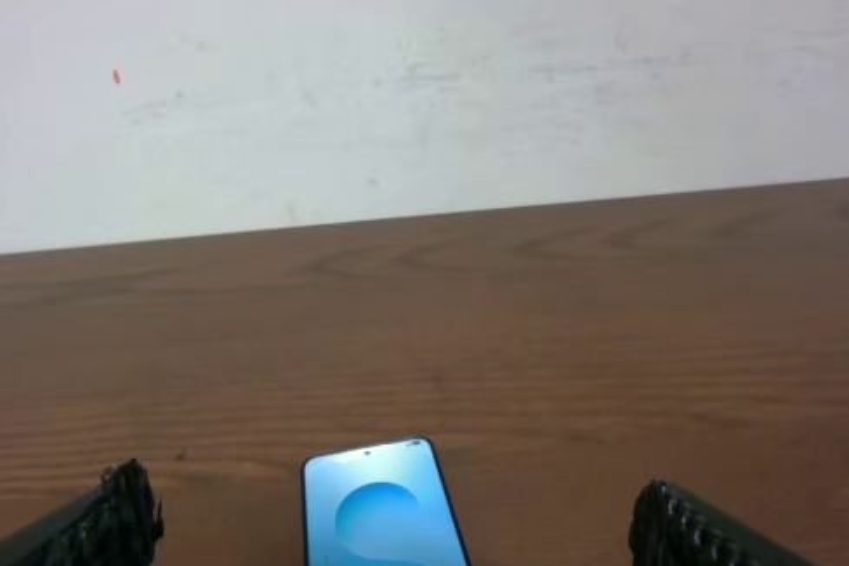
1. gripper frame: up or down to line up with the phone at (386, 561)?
Down.
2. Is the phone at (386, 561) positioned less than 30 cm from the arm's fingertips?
Yes.
